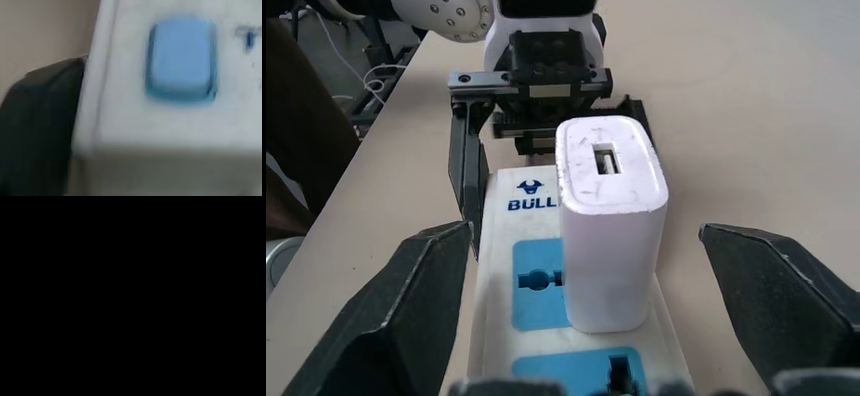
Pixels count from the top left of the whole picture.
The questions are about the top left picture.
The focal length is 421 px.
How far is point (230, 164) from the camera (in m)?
0.075
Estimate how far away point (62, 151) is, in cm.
8.1
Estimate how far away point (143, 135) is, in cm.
7.3
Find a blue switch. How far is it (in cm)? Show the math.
Pixel: (180, 61)
Edges: (146, 58), (215, 58)
Apparent size = 215 − 146 = 69 px
Physical size ≈ 1.3 cm
Depth = focal length × physical size / apparent size = 421 × 1.3 / 69 = 7.9 cm
